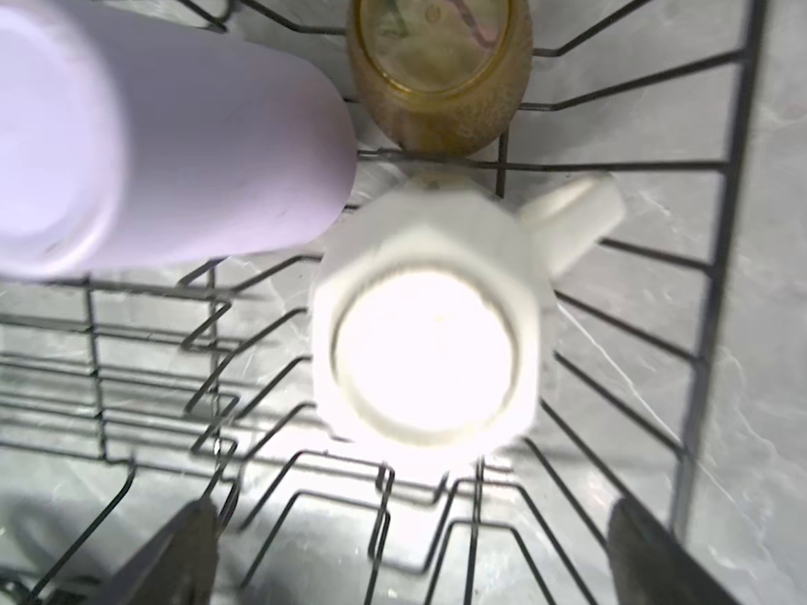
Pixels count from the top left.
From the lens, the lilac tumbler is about 91 millimeters away.
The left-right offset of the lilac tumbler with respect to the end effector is 57 millimeters to the left.
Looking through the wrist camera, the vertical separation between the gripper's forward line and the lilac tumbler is 66 millimeters up.
